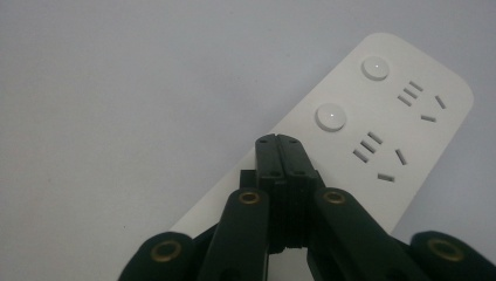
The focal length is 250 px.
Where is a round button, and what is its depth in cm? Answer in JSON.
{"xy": [374, 66], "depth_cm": 13.3}
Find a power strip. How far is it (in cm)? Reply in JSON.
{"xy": [374, 122], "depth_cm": 12.2}
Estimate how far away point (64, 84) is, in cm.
15.5
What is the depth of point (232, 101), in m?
0.157
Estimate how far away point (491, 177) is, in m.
0.149
